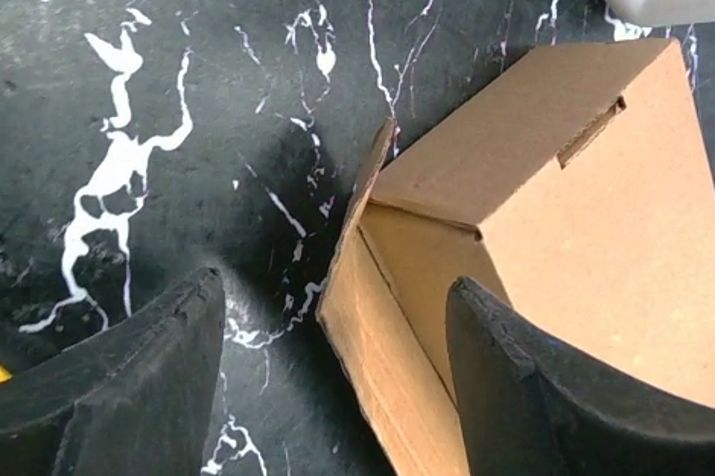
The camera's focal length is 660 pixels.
Does the part of the brown cardboard paper box at pixel (549, 198) lie within pixel columns 0 to width / 2? no
Right or left: which direction should I push the brown cardboard paper box at pixel (549, 198) to widen its gap from the photo's centre line? right
